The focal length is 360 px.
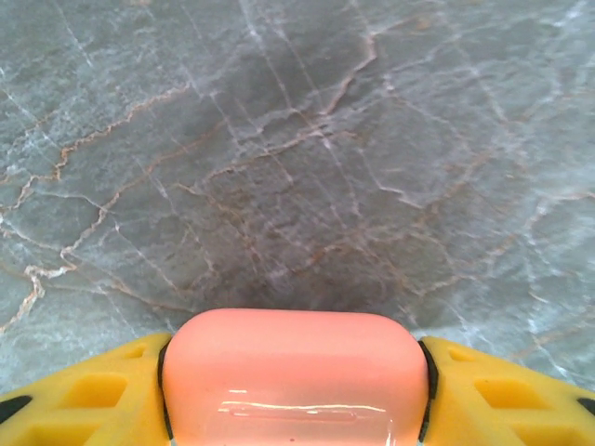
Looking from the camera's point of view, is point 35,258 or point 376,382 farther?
point 35,258

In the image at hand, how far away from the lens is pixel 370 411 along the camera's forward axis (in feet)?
0.234

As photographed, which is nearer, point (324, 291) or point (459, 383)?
point (459, 383)

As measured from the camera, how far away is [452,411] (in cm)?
6.8

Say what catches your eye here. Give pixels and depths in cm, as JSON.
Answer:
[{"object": "coral-pink charging case", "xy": [293, 372], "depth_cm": 7.0}]

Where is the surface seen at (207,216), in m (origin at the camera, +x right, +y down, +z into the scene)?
(-0.024, -0.001, 0.093)

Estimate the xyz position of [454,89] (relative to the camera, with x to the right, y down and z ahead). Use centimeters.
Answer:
(3.5, -2.9, 8.1)

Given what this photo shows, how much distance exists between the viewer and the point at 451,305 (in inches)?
3.96

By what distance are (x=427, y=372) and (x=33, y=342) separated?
0.111 m

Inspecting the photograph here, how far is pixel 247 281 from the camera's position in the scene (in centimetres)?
9.9

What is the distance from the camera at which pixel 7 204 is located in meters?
0.093

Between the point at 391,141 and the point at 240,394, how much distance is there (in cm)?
6.4

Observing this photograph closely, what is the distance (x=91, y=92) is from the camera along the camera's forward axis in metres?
0.083

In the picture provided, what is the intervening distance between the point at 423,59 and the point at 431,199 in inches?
1.28

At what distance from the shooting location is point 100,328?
0.345 feet

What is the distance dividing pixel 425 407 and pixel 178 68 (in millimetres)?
91

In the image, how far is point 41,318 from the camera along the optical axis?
104 mm
